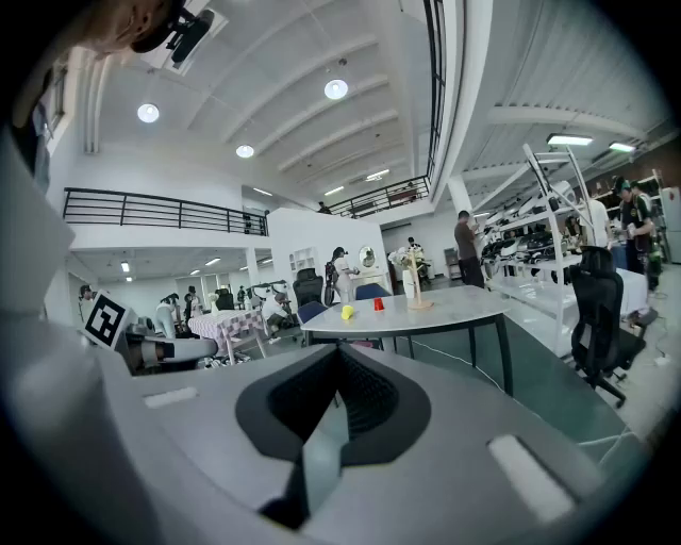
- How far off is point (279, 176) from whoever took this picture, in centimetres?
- I'd say 679 cm.
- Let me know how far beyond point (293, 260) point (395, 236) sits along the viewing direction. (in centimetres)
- 86 cm, approximately.
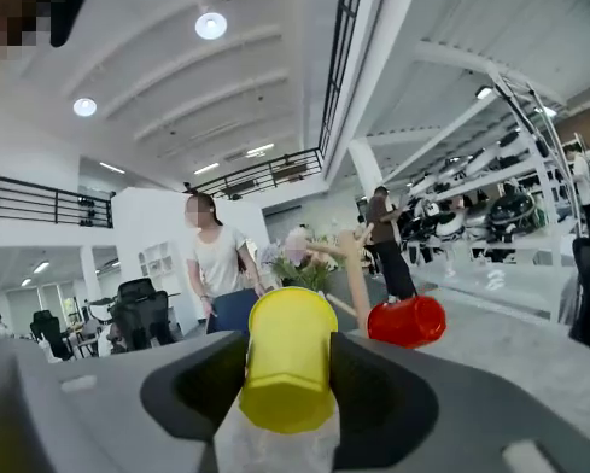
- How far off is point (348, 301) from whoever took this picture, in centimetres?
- I'd say 285 cm.
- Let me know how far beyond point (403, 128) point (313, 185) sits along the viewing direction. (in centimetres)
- 204 cm, approximately.
